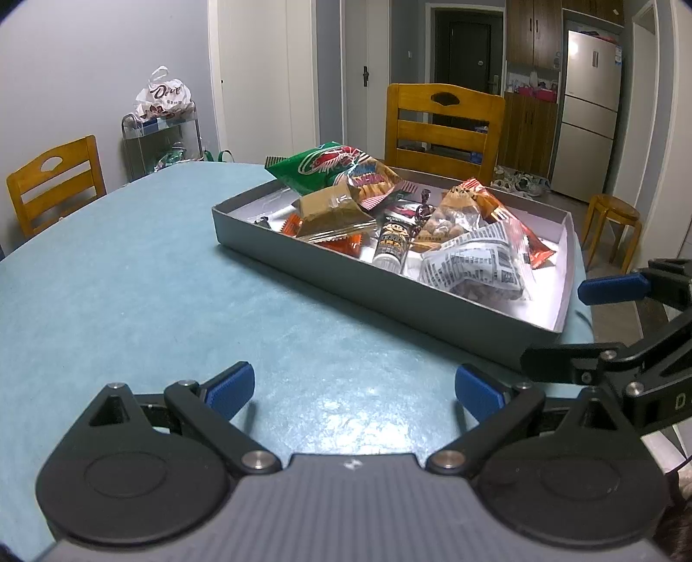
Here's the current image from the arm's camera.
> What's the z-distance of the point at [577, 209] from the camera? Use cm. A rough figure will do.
Maybe 250cm.
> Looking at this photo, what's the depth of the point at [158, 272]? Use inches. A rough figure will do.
Close to 11in.
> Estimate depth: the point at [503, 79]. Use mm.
2821mm.
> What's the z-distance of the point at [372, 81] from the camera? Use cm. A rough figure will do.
The depth is 299cm.
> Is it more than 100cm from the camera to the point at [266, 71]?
Yes
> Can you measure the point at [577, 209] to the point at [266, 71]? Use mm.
My estimate is 2968mm.
